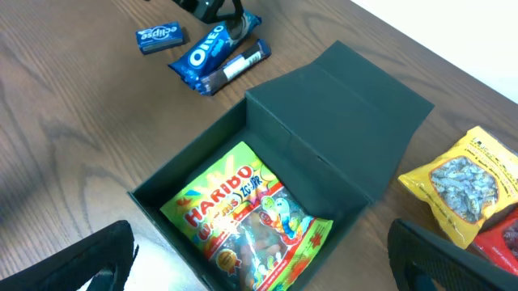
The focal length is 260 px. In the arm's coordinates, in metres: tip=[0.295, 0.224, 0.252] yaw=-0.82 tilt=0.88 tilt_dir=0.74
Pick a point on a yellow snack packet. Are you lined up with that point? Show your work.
Yellow snack packet: pixel (466, 183)
Going straight down, the gripper lands at: (253, 261)
Gap right in the picture ≈ 0.281 m
Gap up in the picture ≈ 0.096 m
Picture right, in the arm's axes = (cos(yaw), sin(yaw)) = (cos(-0.82), sin(-0.82)) = (0.682, -0.731)
Picture up, in the arm's axes = (-sin(yaw), cos(yaw)) = (0.731, 0.682)
Move = gap right * picture right + gap up * picture up = 0.281 * (0.682, -0.731) + 0.096 * (0.731, 0.682) = (0.262, -0.140) m
New position = tip + move = (0.295, 0.224) + (0.262, -0.140) = (0.557, 0.084) m
Length of the move = sqrt(0.262^2 + (-0.140)^2) = 0.297 m
Lined up (within 0.02 m)? 0.297 >= 0.02, so no
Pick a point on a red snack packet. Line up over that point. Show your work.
Red snack packet: pixel (495, 242)
Going straight down, the gripper lands at: (253, 261)
Gap right in the picture ≈ 0.298 m
Gap up in the picture ≈ 0.024 m
Picture right, in the arm's axes = (cos(yaw), sin(yaw)) = (cos(-0.82), sin(-0.82)) = (0.682, -0.731)
Picture up, in the arm's axes = (-sin(yaw), cos(yaw)) = (0.731, 0.682)
Move = gap right * picture right + gap up * picture up = 0.298 * (0.682, -0.731) + 0.024 * (0.731, 0.682) = (0.221, -0.201) m
New position = tip + move = (0.295, 0.224) + (0.221, -0.201) = (0.516, 0.023) m
Length of the move = sqrt(0.221^2 + (-0.201)^2) = 0.299 m
Lined up already (within 0.02 m)? 0.299 >= 0.02, so no
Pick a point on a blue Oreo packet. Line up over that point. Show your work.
Blue Oreo packet: pixel (209, 52)
Going straight down, the gripper lands at: (253, 261)
Gap right in the picture ≈ -0.075 m
Gap up in the picture ≈ 0.301 m
Picture right, in the arm's axes = (cos(yaw), sin(yaw)) = (cos(-0.82), sin(-0.82)) = (0.682, -0.731)
Picture up, in the arm's axes = (-sin(yaw), cos(yaw)) = (0.731, 0.682)
Move = gap right * picture right + gap up * picture up = -0.075 * (0.682, -0.731) + 0.301 * (0.731, 0.682) = (0.169, 0.260) m
New position = tip + move = (0.295, 0.224) + (0.169, 0.260) = (0.464, 0.484) m
Length of the move = sqrt(0.169^2 + 0.260^2) = 0.310 m
Lined up already (within 0.02 m)? 0.310 >= 0.02, so no
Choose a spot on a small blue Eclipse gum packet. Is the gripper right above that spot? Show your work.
Small blue Eclipse gum packet: pixel (159, 37)
Going straight down, the gripper lands at: (253, 261)
Gap right in the picture ≈ -0.166 m
Gap up in the picture ≈ 0.347 m
Picture right, in the arm's axes = (cos(yaw), sin(yaw)) = (cos(-0.82), sin(-0.82)) = (0.682, -0.731)
Picture up, in the arm's axes = (-sin(yaw), cos(yaw)) = (0.731, 0.682)
Move = gap right * picture right + gap up * picture up = -0.166 * (0.682, -0.731) + 0.347 * (0.731, 0.682) = (0.140, 0.358) m
New position = tip + move = (0.295, 0.224) + (0.140, 0.358) = (0.435, 0.582) m
Length of the move = sqrt(0.140^2 + 0.358^2) = 0.384 m
Lined up (within 0.02 m)? 0.384 >= 0.02, so no
